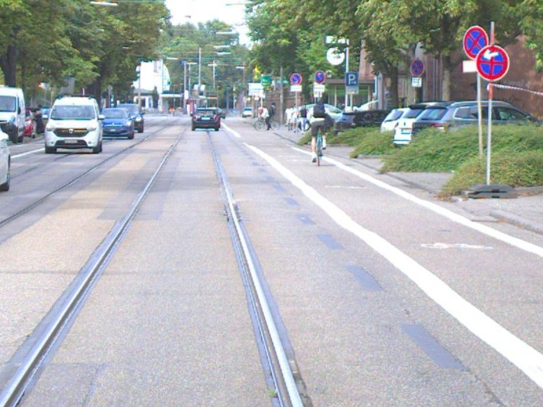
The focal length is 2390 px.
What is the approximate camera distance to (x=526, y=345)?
51.3ft

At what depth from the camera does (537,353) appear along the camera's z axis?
1515 centimetres

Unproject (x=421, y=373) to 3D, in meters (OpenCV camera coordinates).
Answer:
(0.86, 0.97, 13.75)

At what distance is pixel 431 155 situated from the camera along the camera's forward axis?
56265mm

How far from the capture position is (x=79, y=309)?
17.8 m

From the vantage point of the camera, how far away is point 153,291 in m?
19.5

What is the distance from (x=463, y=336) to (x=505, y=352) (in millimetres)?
1103

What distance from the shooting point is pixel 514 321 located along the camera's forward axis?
1733 cm

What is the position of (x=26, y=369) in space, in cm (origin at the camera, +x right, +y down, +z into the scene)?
(-143, 96, 1392)

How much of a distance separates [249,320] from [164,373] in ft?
10.9

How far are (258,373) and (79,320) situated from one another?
3504 millimetres

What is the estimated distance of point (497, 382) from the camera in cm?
1349

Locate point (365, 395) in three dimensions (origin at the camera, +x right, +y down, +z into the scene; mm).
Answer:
(490, 998, 12556)

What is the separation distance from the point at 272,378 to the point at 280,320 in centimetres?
380

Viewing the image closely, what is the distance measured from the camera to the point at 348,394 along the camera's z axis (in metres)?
12.5

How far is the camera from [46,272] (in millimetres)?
21664
